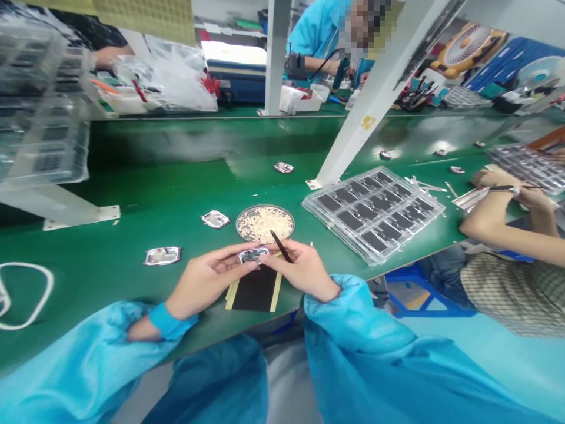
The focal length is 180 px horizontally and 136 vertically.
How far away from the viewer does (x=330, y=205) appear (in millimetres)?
416

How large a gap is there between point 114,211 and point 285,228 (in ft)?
1.08

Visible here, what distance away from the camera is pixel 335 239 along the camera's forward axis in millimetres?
388

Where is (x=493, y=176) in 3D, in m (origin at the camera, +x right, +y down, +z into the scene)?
(0.632, -0.140, 0.488)

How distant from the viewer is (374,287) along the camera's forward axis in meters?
0.81

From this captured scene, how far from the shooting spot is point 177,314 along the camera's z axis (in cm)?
23.4

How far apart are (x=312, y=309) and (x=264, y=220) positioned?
8.73 inches

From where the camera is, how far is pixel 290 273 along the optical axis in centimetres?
27.0

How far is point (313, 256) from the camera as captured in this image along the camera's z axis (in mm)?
293

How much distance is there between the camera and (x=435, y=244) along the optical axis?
420 millimetres

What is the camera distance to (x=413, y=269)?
72.6 centimetres

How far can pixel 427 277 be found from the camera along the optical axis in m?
0.65

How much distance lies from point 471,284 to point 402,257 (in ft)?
1.34

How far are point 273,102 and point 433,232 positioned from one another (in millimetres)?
713

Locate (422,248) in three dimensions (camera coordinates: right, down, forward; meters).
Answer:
(0.333, 0.114, 0.407)

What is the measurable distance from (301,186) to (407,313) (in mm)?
1066

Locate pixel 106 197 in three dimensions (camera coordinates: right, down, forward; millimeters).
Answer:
(-371, -42, 425)

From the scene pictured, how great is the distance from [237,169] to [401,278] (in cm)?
87.6
